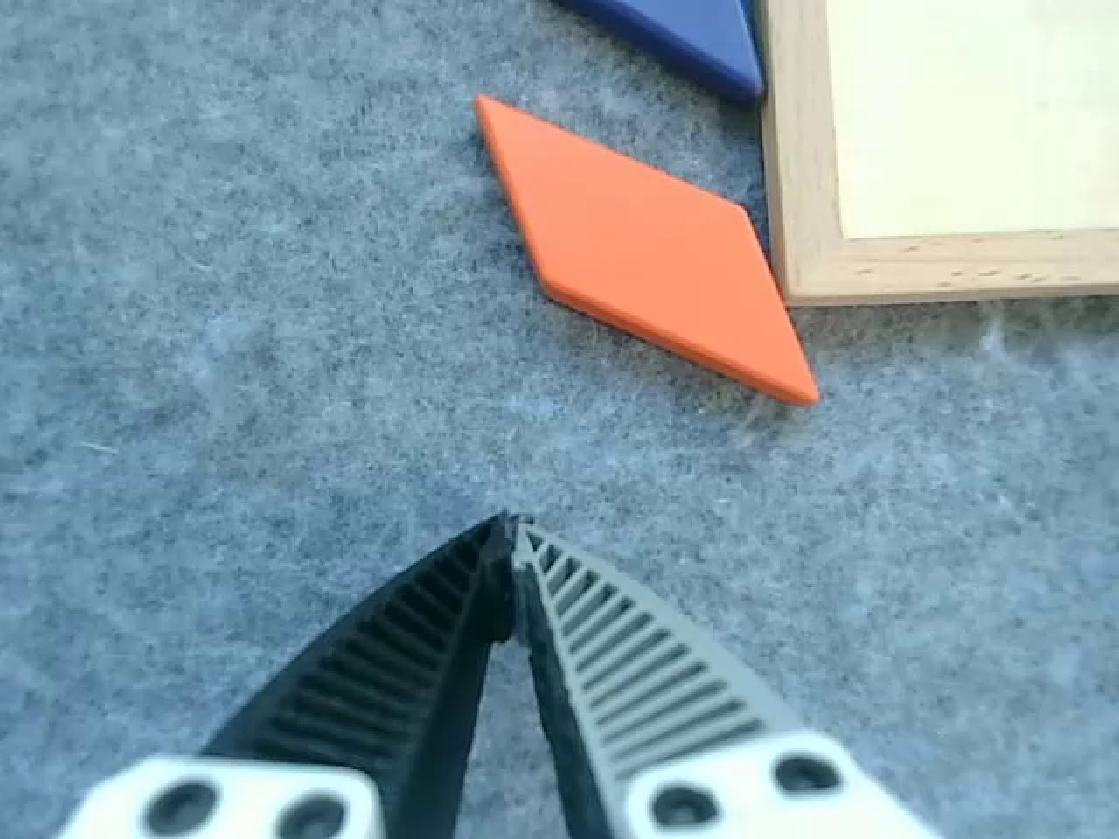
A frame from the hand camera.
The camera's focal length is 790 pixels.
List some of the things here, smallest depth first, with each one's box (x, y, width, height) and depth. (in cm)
orange parallelogram tile: [476, 96, 344, 310]; 12.6 cm
wooden tray: [759, 0, 360, 304]; 13.5 cm

